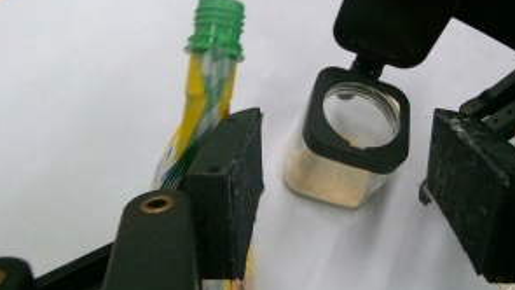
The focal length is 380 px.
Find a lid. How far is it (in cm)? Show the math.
Pixel: (400, 2)
Opposite edges: (345, 0), (437, 37)
Span in the image = √((437 - 345)² + (37 - 0)²) = 99 px
Physical span ≈ 7.1 cm
Depth = focal length · physical span / span in the image = 380 · 7.1 / 99 = 27.3 cm
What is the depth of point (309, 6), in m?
0.45
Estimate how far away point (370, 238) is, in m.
0.31
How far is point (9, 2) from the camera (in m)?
0.34
